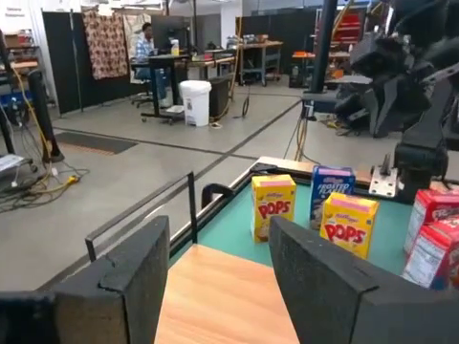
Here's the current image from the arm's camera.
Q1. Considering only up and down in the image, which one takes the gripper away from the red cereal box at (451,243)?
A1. up

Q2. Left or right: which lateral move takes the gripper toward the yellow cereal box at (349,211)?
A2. right

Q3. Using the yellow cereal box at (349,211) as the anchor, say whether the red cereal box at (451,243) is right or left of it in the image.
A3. right

